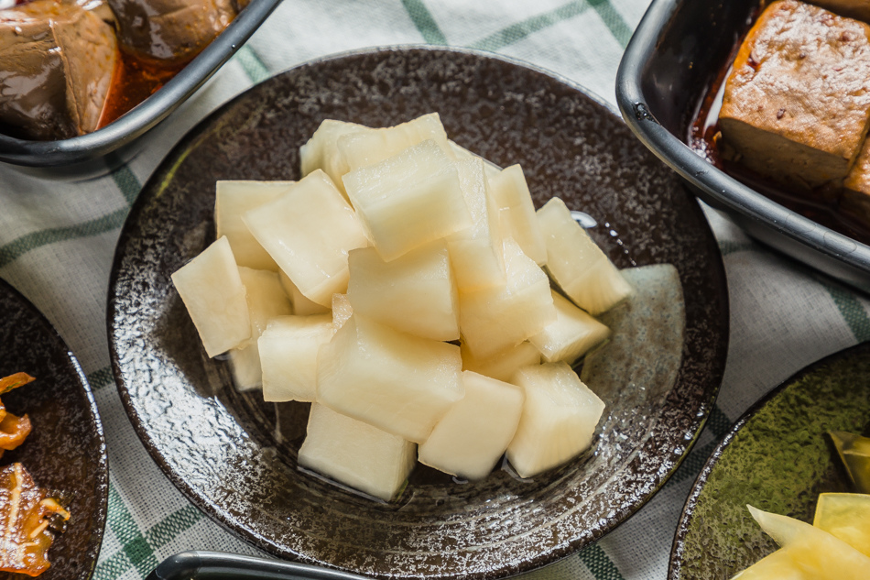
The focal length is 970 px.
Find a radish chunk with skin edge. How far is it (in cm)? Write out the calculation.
Position in the image: (388, 377)
Endpoints: (317, 358), (462, 397)
Apparent size = sqrt((462 - 317)^2 + (397 - 358)^2) = 150 px
Real size: about 3.2 cm
Distance from the camera = focal length * real size / apparent size = 970 * 3.2 / 150 = 20.7 cm
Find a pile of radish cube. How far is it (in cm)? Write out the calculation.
Position in the image: (407, 308)
Endpoints: (216, 227), (601, 403)
Apparent size = sqrt((601 - 216)^2 + (403 - 227)^2) = 423 px
Real size: about 9.4 cm
Distance from the camera = focal length * real size / apparent size = 970 * 9.4 / 423 = 21.6 cm
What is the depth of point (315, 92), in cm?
24.9
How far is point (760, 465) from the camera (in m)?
0.217
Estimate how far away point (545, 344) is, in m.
0.219
